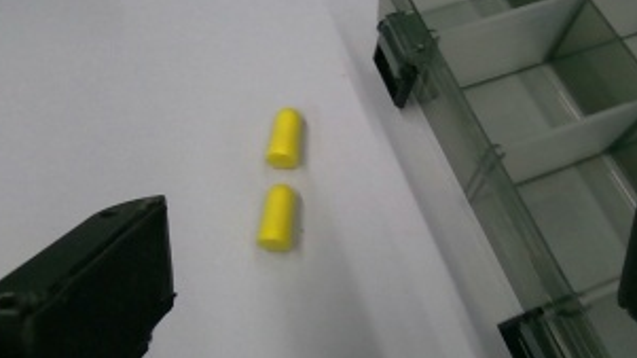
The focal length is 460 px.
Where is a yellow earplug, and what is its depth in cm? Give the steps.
Location: (284, 145)
Edge pixels: (284, 109), (284, 168)
Size in pixels = 168 - 109 = 59 px
Physical size: about 2.5 cm
Depth = focal length * physical size / size in pixels = 460 * 2.5 / 59 = 19.5 cm
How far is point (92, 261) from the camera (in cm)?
6.6
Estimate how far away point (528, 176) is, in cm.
17.7
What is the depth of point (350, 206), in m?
0.180
